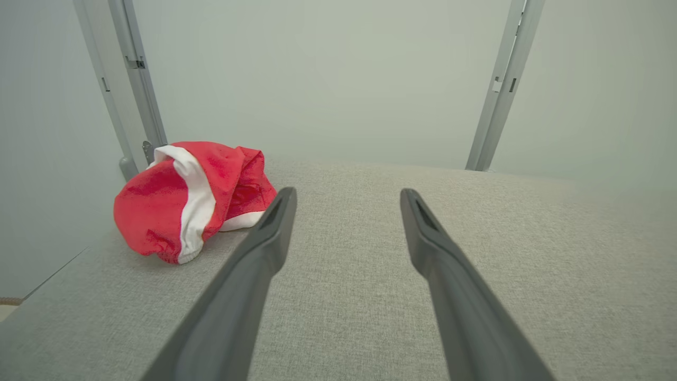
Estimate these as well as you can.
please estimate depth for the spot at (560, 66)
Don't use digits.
six hundred twenty-six millimetres
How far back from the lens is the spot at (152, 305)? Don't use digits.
two hundred eighteen millimetres
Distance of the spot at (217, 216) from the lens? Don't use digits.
two hundred fifty-four millimetres
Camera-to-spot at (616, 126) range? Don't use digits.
six hundred sixty-five millimetres
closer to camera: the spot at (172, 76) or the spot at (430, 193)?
the spot at (430, 193)
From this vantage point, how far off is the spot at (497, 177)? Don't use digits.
four hundred fifty-two millimetres
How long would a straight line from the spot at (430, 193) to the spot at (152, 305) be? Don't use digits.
three hundred fifty millimetres
